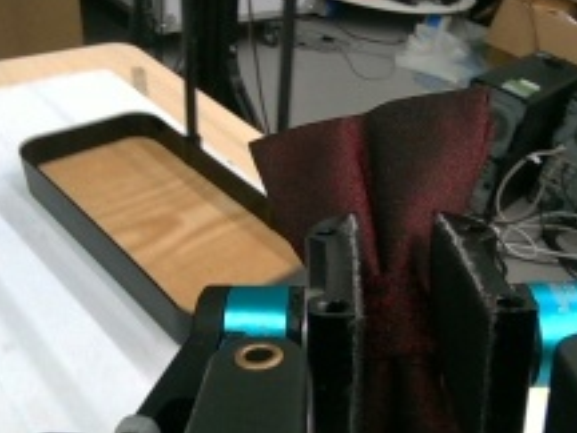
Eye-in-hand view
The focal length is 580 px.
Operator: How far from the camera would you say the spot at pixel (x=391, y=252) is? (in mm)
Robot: Maybe 111 mm.
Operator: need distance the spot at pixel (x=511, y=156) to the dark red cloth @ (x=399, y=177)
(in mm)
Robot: 1479 mm or so.
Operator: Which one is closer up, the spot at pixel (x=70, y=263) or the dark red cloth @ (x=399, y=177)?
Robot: The dark red cloth @ (x=399, y=177) is nearer.
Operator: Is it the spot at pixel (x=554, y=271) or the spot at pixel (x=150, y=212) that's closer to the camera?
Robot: The spot at pixel (x=150, y=212) is closer to the camera.
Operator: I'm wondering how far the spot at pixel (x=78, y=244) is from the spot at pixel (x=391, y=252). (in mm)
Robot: 285 mm or so.
